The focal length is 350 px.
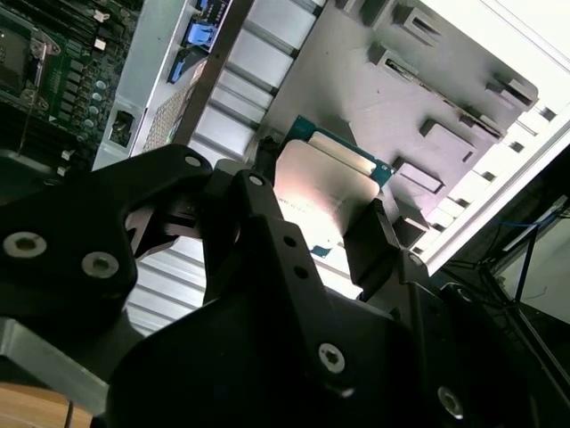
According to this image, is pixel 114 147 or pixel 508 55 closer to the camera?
pixel 114 147

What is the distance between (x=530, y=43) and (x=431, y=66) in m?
0.087

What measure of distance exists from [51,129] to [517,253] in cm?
143.7

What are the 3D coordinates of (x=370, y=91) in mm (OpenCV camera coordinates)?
(82, -114, 332)

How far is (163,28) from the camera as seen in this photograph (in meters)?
0.160

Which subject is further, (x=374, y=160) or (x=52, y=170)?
(x=52, y=170)

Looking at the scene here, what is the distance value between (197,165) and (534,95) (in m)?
0.333

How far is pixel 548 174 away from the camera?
112.7 centimetres

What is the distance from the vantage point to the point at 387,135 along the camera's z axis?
1.165ft

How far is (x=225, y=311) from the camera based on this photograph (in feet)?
0.236

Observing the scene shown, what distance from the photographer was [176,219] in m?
0.107

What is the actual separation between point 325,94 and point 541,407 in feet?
0.986

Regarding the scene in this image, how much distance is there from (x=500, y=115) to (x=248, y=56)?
25.0 centimetres

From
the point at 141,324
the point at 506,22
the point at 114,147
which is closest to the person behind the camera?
the point at 114,147

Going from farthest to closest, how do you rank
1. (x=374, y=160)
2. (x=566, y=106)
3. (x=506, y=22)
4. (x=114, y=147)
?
1. (x=566, y=106)
2. (x=506, y=22)
3. (x=114, y=147)
4. (x=374, y=160)

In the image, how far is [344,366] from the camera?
63 millimetres

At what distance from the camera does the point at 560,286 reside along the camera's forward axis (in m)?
1.383

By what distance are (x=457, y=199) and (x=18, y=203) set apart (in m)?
0.419

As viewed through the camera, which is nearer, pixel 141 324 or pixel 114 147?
pixel 114 147

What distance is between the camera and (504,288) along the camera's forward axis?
4.424 feet

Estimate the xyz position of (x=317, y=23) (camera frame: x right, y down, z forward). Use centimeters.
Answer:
(2.9, -16.3, 30.3)

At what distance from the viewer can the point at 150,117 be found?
0.196 meters

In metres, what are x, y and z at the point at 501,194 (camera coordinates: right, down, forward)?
(0.248, -0.020, 0.398)
